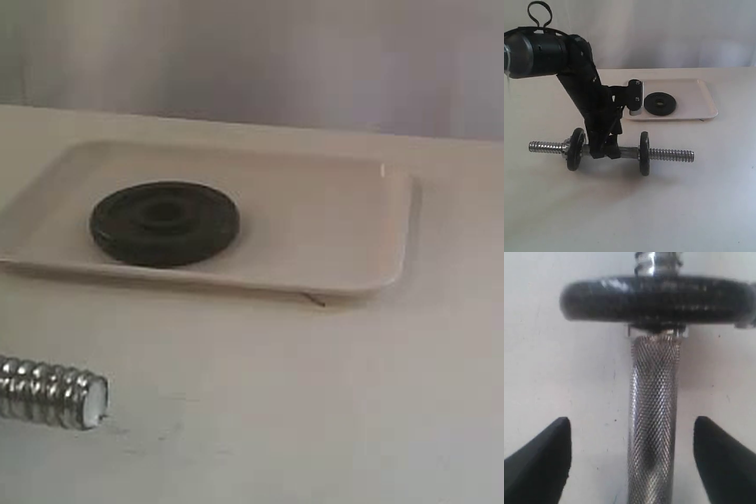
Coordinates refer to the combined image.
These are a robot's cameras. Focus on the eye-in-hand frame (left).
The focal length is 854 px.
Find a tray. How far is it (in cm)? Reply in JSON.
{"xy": [309, 230], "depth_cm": 55.3}
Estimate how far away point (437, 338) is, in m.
0.449
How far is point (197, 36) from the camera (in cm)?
70.9
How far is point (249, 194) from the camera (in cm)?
59.8
